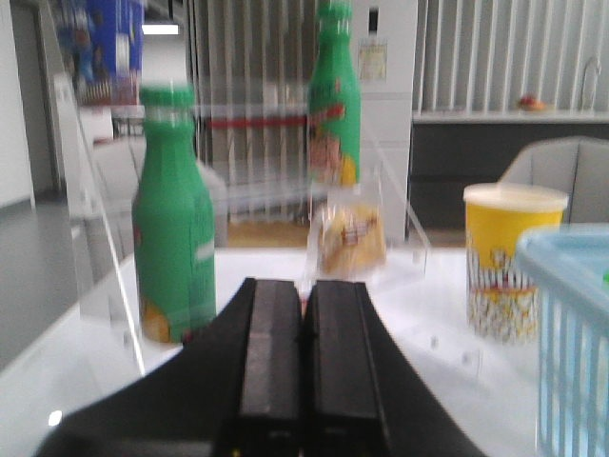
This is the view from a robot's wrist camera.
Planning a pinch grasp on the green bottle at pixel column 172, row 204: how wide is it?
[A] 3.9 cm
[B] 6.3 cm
[B] 6.3 cm
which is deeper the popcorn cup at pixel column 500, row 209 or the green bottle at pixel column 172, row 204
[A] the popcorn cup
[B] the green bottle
[A] the popcorn cup
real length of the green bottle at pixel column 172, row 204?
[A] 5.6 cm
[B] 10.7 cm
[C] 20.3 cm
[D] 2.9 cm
[C] 20.3 cm
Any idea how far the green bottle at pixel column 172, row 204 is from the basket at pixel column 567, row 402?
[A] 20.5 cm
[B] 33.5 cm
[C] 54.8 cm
[B] 33.5 cm
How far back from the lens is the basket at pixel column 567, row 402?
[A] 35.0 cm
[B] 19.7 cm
[A] 35.0 cm
